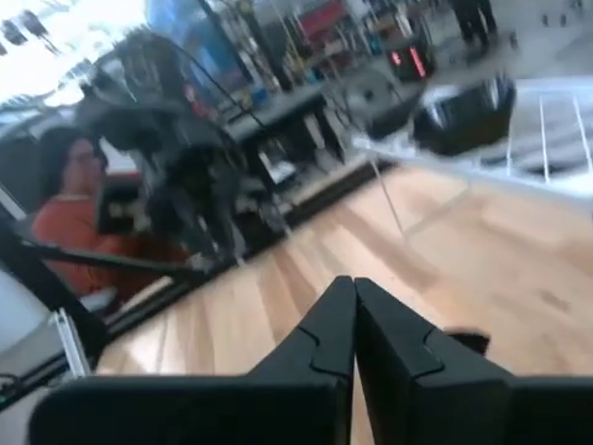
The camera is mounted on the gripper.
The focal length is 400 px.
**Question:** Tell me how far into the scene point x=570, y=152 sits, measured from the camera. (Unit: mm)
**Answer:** The depth is 259 mm.

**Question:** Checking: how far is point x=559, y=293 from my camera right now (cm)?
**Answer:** Somewhere near 35.9 cm.

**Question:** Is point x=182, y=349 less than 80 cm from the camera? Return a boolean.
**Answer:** True

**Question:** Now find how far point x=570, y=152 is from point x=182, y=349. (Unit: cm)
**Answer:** About 53.3 cm, straight-line.

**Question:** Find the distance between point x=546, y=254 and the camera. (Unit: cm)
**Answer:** Depth: 40.5 cm.

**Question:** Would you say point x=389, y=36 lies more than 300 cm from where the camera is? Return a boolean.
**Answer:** True

